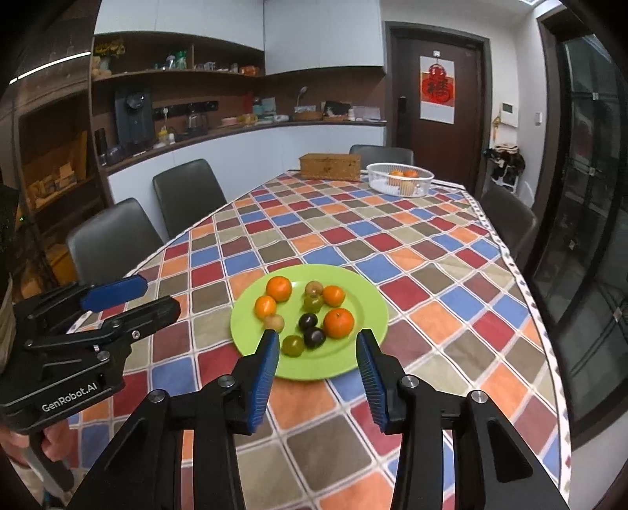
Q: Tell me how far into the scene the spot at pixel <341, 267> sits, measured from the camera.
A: 447 mm.
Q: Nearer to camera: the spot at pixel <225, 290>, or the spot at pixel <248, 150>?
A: The spot at pixel <225, 290>.
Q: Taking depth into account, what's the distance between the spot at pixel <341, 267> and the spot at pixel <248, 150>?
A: 1464 mm.
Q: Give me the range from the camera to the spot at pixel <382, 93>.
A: 1640 mm.
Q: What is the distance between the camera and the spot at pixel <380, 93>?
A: 1643 mm.
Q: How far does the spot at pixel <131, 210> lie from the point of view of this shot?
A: 724 mm.
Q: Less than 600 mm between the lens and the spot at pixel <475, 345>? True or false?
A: True.
